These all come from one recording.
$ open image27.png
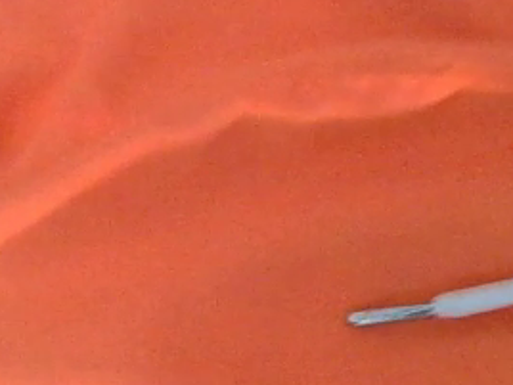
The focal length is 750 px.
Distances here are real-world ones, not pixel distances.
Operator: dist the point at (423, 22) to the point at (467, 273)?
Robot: Approximately 6.2 centimeters.
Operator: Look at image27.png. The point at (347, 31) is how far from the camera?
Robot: Approximately 19.1 centimeters.
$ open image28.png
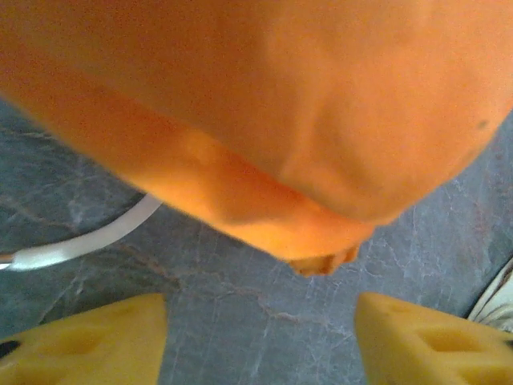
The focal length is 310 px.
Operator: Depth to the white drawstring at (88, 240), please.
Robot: Approximately 8.4 centimeters.
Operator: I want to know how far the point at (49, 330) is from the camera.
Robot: Approximately 6.8 centimeters.
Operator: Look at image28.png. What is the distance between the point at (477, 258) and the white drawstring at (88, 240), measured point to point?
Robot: Approximately 27.5 centimeters.
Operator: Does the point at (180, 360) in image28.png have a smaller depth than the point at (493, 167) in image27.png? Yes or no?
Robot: Yes.
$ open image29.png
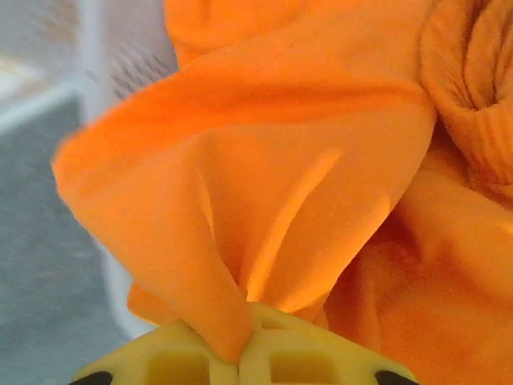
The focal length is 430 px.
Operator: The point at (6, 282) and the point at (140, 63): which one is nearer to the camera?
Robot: The point at (140, 63).
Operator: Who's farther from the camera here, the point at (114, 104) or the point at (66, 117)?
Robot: The point at (66, 117).
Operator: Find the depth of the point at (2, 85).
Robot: Approximately 37.1 centimeters.
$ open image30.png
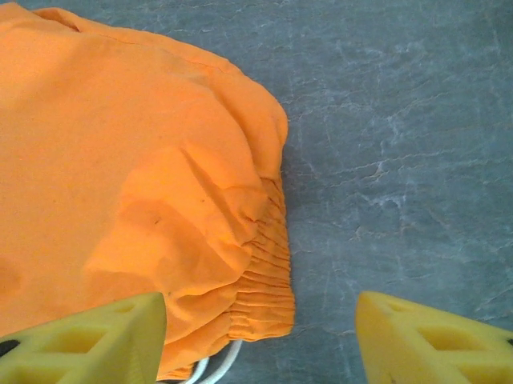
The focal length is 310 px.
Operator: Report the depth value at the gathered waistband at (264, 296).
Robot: Approximately 19.1 centimeters.
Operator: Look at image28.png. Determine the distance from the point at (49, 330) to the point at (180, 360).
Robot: Approximately 4.9 centimeters.
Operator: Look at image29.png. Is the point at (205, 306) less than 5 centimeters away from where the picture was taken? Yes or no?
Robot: No.
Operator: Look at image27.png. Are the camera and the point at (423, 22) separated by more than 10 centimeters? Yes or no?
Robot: Yes.
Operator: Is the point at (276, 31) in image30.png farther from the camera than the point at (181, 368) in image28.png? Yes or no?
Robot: Yes.
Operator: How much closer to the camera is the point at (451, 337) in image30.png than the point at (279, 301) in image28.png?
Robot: 5.7 centimeters.
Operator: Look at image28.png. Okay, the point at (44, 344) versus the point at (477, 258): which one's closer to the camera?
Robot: The point at (44, 344).
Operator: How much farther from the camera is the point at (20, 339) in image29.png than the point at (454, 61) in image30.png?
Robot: 5.4 centimeters.
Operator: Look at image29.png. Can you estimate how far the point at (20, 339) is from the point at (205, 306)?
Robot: Approximately 31.8 centimeters.
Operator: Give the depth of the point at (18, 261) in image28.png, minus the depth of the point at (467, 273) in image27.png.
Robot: -10.1 centimeters.
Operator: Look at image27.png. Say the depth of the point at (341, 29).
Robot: Approximately 19.2 centimeters.
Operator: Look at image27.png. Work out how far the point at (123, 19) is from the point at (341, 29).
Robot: Approximately 6.1 centimeters.
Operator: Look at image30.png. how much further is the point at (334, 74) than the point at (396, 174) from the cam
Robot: Approximately 4.6 centimeters.
